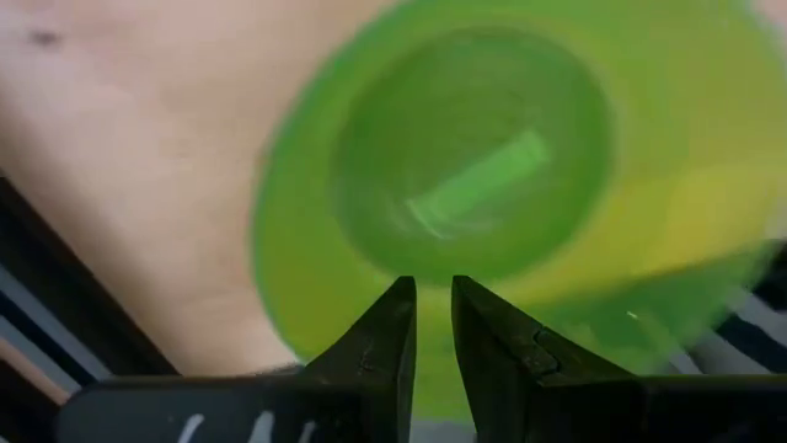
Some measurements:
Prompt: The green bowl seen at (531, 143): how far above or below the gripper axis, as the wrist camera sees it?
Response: Up 3.7 centimeters

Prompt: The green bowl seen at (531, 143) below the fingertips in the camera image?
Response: No

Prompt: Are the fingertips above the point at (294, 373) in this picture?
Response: Yes

